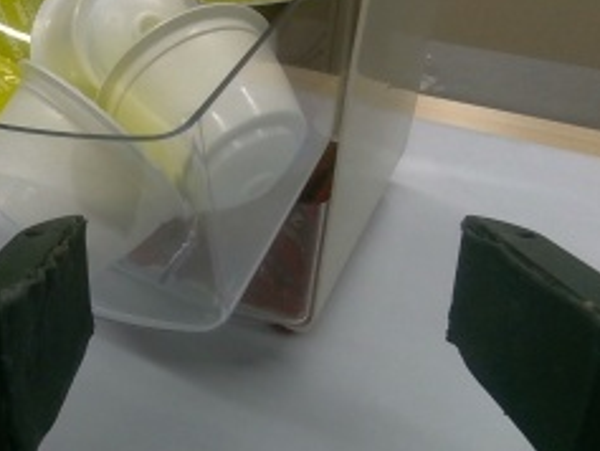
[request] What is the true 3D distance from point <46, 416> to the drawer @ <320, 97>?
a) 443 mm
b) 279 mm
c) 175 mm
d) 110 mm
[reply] d
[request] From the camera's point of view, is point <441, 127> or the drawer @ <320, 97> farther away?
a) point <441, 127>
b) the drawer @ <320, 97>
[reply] a
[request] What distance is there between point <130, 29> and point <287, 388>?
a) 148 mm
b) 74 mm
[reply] a
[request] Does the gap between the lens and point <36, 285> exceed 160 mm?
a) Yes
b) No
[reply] b
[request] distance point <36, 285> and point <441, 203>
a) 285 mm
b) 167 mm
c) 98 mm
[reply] a
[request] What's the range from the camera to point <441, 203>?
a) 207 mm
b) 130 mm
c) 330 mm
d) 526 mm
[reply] c
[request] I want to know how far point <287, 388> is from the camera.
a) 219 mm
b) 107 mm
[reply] a
